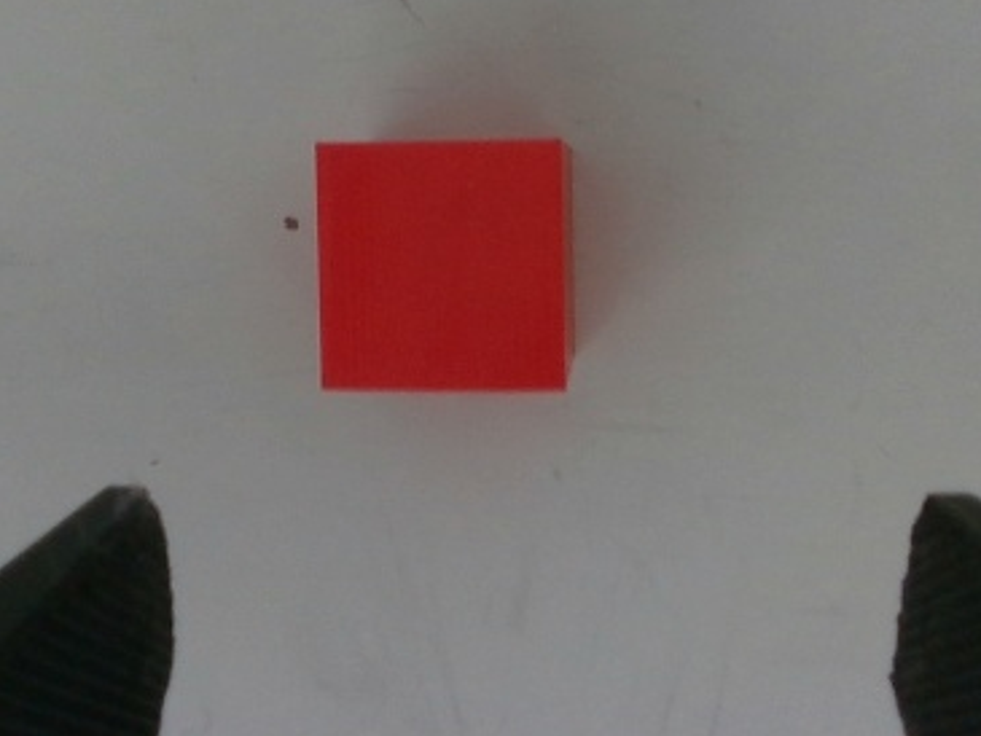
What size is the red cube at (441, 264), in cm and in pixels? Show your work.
Real size ≈ 5.1 cm
Edges: (318, 264), (571, 264)
Size in pixels = 571 − 318 = 253 px
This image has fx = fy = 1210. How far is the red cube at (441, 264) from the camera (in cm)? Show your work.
Depth = focal length × real size / size in pixels = 1210 × 5.1 / 253 = 24.4 cm
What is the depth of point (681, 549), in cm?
29.3
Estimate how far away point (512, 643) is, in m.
0.299
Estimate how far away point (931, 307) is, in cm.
28.2
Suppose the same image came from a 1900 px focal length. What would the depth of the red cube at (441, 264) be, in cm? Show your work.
Depth = focal length × real size / size in pixels = 1900 × 5.1 / 253 = 38.3 cm
